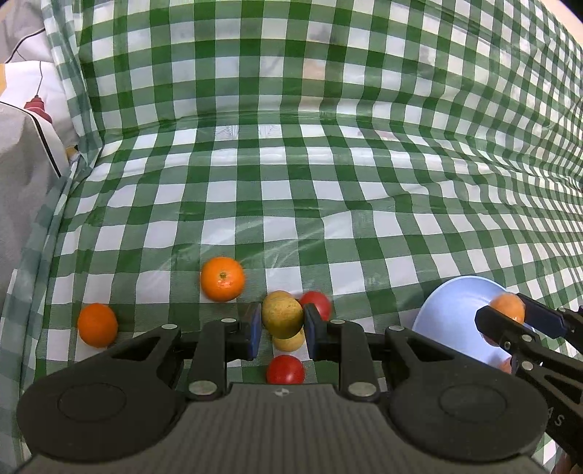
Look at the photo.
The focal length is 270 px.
[request] how wide the orange at x=221, y=274 is?
[A] 0.037 m
[B] 0.153 m
[C] 0.075 m
[D] 0.018 m
[reply] [A] 0.037 m
[request] Camera-wise, the pale blue plate or the green-and-white checked cloth, which is closer?
[A] the pale blue plate
[B] the green-and-white checked cloth
[reply] [A] the pale blue plate
[request] How far back from the lens is the orange at x=221, y=274?
[A] 0.029 m
[B] 0.109 m
[C] 0.056 m
[D] 0.213 m
[reply] [D] 0.213 m
[request] What's the distance from my viewpoint to the red round fruit at x=286, y=369?
[A] 0.102 m
[B] 0.180 m
[reply] [B] 0.180 m
